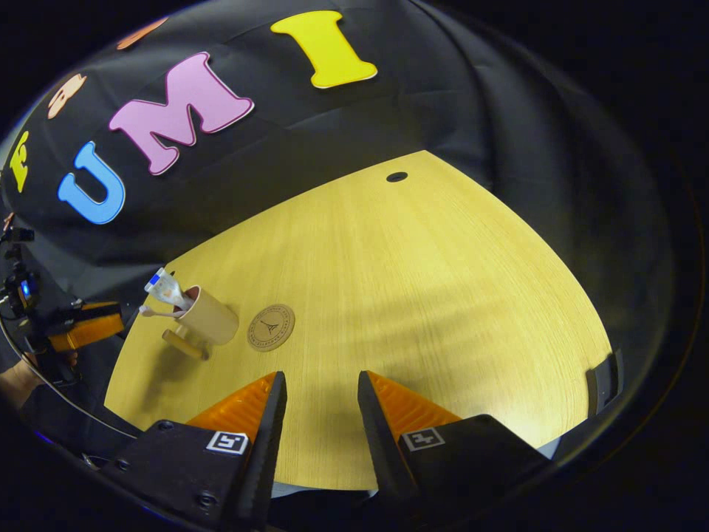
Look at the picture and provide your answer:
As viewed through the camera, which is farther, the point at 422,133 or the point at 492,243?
the point at 422,133

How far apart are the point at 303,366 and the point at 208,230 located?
2.247 ft

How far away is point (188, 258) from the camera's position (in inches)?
28.92

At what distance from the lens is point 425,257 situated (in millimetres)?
351

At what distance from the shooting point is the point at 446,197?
0.440 meters

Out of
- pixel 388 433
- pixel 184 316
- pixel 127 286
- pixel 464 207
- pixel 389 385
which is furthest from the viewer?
pixel 127 286

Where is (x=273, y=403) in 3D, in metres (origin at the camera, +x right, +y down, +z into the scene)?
(-0.039, 0.080, 0.098)

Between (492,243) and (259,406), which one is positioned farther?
(492,243)

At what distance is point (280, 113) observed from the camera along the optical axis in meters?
0.477

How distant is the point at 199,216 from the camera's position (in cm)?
65.2

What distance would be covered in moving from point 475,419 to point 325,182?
0.742m

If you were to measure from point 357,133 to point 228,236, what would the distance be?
549mm

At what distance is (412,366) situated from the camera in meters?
0.237

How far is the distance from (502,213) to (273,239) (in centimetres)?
51.2

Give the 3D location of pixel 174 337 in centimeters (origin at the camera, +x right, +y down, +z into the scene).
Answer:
(-28.0, 12.9, 28.0)

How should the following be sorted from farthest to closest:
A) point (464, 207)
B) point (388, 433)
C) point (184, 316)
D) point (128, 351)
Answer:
point (128, 351)
point (464, 207)
point (184, 316)
point (388, 433)

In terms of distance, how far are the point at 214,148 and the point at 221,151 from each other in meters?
0.022

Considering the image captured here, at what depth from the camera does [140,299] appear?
74.3cm

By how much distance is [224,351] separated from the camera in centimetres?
34.5

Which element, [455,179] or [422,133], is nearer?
[455,179]

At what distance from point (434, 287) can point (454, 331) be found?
7.8 centimetres

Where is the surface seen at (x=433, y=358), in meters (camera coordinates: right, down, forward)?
(0.090, 0.113, 0.235)

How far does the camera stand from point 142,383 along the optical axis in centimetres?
34.2
